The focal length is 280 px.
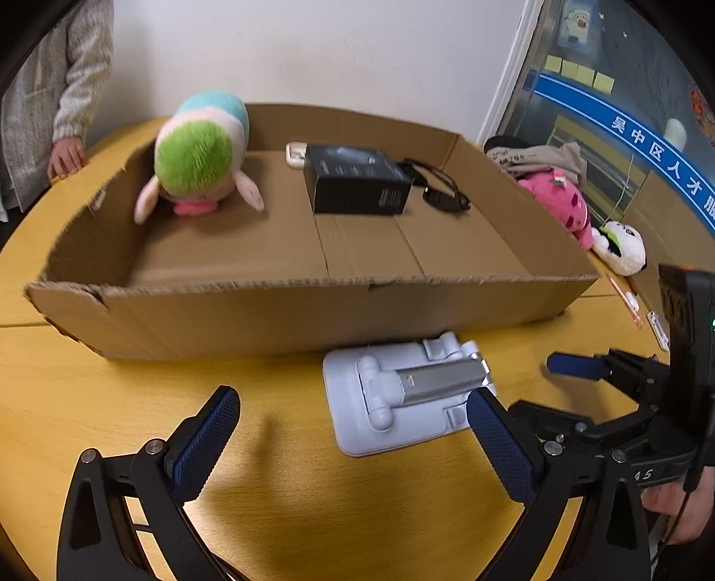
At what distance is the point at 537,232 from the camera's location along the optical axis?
10.87 inches

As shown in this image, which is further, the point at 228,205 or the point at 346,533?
the point at 228,205

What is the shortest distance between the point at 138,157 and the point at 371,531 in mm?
323

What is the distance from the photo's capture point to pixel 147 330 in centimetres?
10.3

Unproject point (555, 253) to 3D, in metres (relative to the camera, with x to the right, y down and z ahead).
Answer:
(0.235, -0.062, 0.254)

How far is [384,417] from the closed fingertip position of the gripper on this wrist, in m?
0.032

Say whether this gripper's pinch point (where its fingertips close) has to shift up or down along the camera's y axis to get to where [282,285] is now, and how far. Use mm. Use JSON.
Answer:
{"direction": "up", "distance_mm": 42}

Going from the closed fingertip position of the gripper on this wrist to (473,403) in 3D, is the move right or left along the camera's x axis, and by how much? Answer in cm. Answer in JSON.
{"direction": "right", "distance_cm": 5.2}

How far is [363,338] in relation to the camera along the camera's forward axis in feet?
0.529

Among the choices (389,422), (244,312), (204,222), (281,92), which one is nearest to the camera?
(244,312)

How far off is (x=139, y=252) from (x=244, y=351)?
155 mm

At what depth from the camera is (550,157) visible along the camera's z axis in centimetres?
47.1

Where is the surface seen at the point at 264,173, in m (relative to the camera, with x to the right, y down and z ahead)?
(-0.113, -0.170, 0.309)

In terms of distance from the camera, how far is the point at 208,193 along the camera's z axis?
20.3 cm

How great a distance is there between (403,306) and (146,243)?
0.762 feet

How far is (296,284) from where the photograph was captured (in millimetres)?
97

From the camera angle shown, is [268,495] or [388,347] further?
[388,347]

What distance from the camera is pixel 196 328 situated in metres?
0.110

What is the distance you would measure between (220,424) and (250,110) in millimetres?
398

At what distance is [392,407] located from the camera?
148mm

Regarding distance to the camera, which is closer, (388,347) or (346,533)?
(346,533)

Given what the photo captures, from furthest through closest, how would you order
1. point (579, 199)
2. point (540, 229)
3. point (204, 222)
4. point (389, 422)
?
point (579, 199), point (540, 229), point (204, 222), point (389, 422)

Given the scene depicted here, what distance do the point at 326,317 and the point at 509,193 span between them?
33.2cm

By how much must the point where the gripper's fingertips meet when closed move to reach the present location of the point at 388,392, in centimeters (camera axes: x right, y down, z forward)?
(1.9, 1.2, 1.6)

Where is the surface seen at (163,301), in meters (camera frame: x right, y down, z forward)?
(-0.071, -0.002, 0.086)

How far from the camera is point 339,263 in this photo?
229 millimetres

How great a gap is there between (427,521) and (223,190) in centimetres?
30.0
